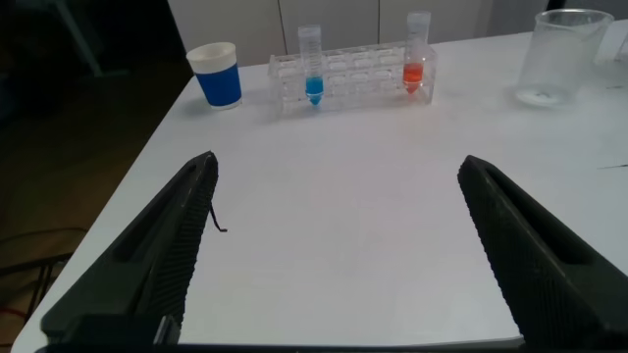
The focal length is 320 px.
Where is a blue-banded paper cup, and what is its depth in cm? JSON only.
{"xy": [212, 59], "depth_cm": 47.1}
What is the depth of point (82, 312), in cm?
6.1
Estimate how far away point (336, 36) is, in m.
1.339
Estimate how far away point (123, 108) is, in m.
2.446
